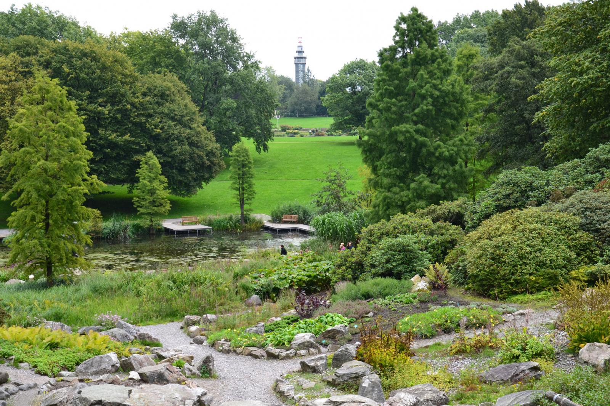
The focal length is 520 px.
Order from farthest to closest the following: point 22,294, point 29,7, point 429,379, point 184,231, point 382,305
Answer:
point 29,7, point 184,231, point 22,294, point 382,305, point 429,379

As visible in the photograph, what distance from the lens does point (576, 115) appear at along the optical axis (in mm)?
18328

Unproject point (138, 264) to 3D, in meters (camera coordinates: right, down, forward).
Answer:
(-7.20, 2.64, 22.48)

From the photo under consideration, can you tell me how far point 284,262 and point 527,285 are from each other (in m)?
8.34

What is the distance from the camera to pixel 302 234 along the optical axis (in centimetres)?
3158

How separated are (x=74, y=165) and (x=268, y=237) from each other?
1592 centimetres

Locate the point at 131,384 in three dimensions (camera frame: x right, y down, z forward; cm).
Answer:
(-226, 237, 679)

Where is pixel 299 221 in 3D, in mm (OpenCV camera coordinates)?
(-370, 1264, 34875)

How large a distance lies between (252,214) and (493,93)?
19.8 meters

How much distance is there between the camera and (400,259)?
13383 mm

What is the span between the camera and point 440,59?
2162 centimetres

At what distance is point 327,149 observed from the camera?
6134cm

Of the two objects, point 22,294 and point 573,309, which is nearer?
point 573,309

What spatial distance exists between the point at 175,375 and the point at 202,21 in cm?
4595

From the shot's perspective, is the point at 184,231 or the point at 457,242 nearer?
the point at 457,242

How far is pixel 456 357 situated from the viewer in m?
7.52

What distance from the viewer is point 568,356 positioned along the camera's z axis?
6.71 m

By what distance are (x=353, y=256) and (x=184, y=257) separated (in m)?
11.8

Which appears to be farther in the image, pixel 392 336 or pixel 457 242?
pixel 457 242

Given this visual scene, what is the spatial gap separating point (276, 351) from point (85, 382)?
328cm

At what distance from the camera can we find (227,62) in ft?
164

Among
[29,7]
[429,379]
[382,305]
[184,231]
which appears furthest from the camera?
[29,7]

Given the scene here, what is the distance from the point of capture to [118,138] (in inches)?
1347
